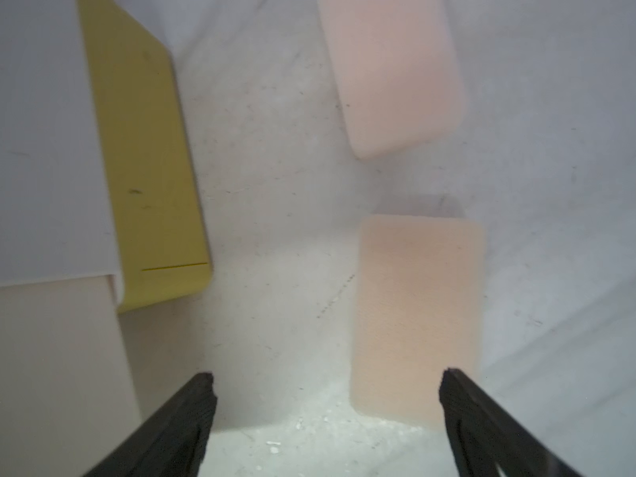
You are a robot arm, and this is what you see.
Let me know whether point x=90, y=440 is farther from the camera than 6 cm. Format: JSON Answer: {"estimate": true}
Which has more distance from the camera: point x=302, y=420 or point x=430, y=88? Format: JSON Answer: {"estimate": "point x=302, y=420"}
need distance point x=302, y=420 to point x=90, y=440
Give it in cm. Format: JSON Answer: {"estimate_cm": 12.4}
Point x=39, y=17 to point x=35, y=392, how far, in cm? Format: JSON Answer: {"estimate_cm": 16.3}
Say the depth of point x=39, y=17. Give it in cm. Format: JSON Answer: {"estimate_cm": 13.5}
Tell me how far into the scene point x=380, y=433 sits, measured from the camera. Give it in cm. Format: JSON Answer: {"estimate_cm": 18.2}
